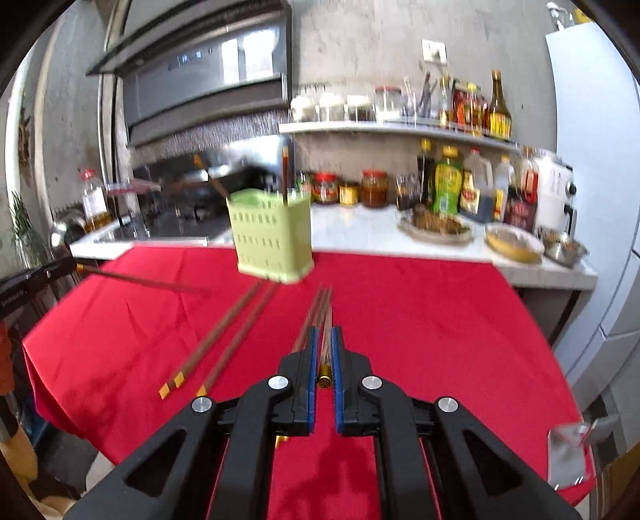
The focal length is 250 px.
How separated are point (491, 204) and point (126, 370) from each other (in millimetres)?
1015

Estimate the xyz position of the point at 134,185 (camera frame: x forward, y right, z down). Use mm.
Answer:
(536, -559, -261)

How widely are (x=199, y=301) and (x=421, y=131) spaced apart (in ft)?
2.380

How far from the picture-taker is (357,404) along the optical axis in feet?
0.217

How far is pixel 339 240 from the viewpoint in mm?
583

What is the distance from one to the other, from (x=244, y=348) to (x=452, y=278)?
1.203 ft

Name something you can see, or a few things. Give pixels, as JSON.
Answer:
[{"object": "chopstick", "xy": [324, 378]}]

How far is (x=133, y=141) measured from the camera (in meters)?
0.841

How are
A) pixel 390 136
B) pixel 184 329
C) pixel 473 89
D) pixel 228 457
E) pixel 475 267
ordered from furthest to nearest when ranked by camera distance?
pixel 390 136 → pixel 473 89 → pixel 475 267 → pixel 184 329 → pixel 228 457

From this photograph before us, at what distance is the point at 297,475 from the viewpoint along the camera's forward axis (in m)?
0.155

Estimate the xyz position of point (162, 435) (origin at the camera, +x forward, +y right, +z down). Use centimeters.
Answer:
(4.3, -4.2, 4.2)

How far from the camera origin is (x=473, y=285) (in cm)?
38.9

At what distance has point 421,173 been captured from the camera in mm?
745

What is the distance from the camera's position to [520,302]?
330mm

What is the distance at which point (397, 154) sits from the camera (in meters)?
0.771

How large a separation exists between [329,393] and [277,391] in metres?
0.189

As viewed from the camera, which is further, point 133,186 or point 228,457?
point 133,186

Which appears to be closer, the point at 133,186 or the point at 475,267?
the point at 475,267
